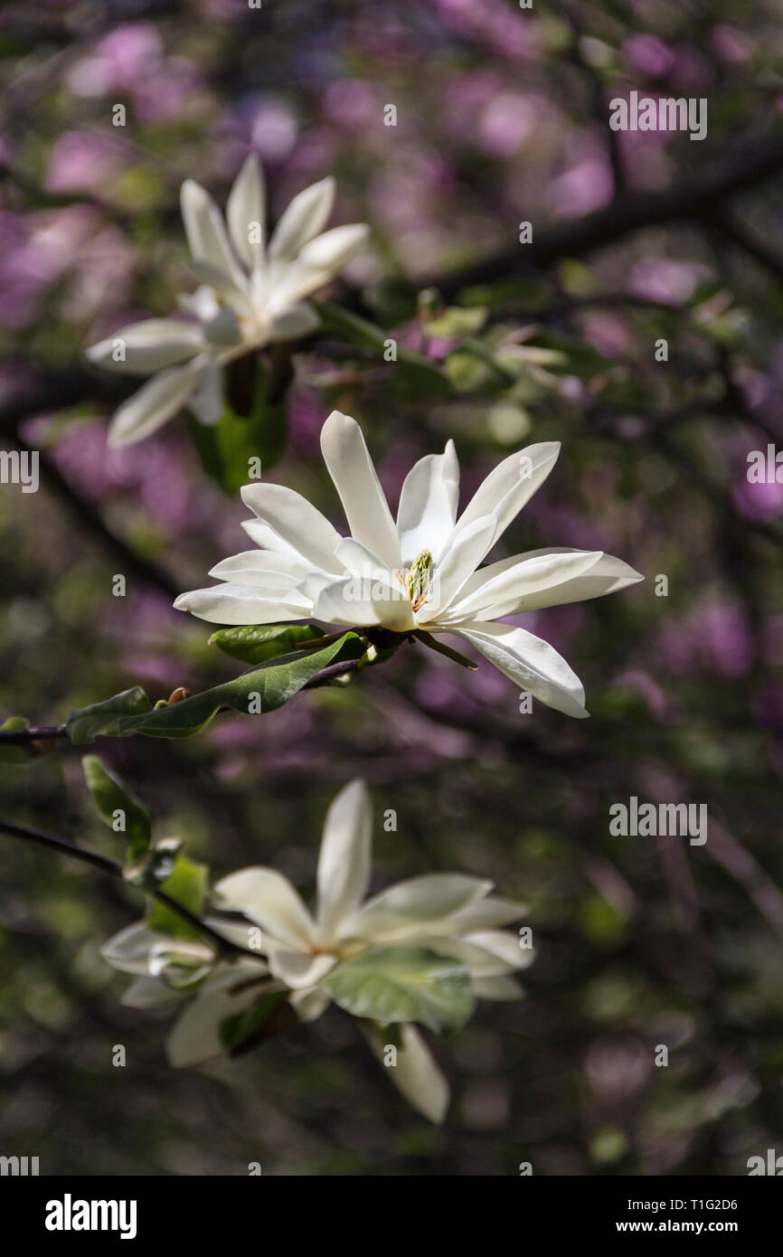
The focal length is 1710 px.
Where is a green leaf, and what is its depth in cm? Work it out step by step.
Pixel: (212, 702)
Edge pixels: (70, 737), (363, 651)
Size in the image = √((363 - 70)² + (737 - 651)²) = 305 px
Actual size ≈ 6.7 cm
Depth = focal length × actual size / size in the image = 1710 × 6.7 / 305 = 37.6 cm
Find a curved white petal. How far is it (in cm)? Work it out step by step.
Pixel: (543, 582)
Edge pixels: (453, 608), (638, 572)
Size in the image = √((638 - 453)² + (608 - 572)²) = 188 px
Actual size ≈ 4.4 cm
Depth = focal length × actual size / size in the image = 1710 × 4.4 / 188 = 40.0 cm
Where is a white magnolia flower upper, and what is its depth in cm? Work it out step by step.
Pixel: (412, 562)
Edge pixels: (216, 566), (643, 577)
Size in the image = √((643 - 216)² + (577 - 566)²) = 427 px
Actual size ≈ 10.0 cm
Depth = focal length × actual size / size in the image = 1710 × 10.0 / 427 = 40.0 cm
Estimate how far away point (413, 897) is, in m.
0.499
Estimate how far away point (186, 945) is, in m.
0.478
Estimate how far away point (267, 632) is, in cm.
39.9
